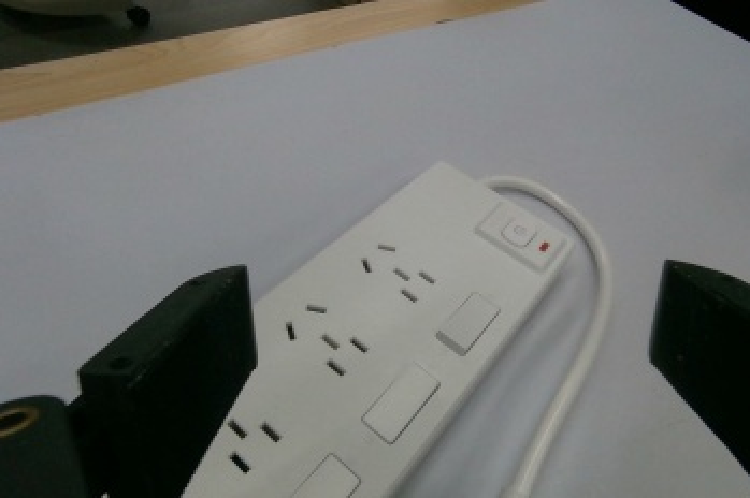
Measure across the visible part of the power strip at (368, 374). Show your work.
Physical size ≈ 8.6 cm
Opposite edges: (262, 296), (440, 427)
Size in the image = √((440 − 262)² + (427 − 296)²) = 221 px
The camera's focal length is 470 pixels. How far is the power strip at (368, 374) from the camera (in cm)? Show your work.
Depth = focal length × physical size / size in the image = 470 × 8.6 / 221 = 18.3 cm
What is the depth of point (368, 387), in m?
0.17
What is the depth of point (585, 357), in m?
0.18
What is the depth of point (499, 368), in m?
0.21
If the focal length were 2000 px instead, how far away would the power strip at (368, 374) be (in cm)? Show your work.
Depth = focal length × physical size / size in the image = 2000 × 8.6 / 221 = 77.8 cm
